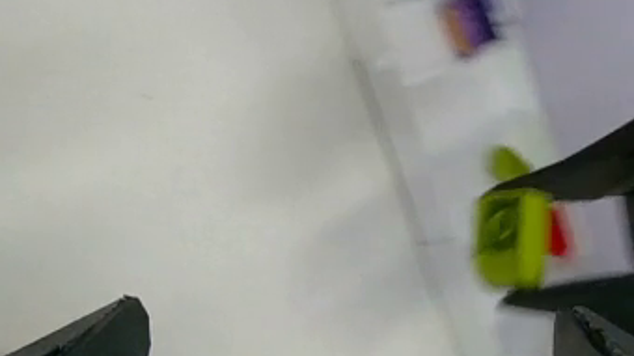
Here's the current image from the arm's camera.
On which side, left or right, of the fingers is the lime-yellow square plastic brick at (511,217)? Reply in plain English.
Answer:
Right.
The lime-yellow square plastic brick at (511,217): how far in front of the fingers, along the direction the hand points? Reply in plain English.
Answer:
16.2 cm from the fingertips.
